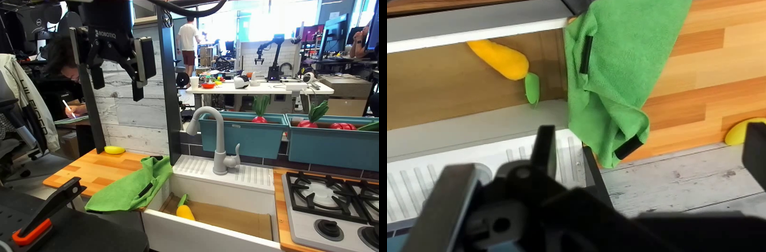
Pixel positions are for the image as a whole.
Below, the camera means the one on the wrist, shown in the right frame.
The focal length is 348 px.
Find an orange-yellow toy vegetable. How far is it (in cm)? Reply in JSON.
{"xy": [502, 60], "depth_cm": 51.1}
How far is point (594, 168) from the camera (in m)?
0.498
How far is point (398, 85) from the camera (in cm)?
52.6
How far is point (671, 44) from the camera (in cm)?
47.2
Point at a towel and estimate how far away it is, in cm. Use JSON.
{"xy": [635, 40], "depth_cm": 45.9}
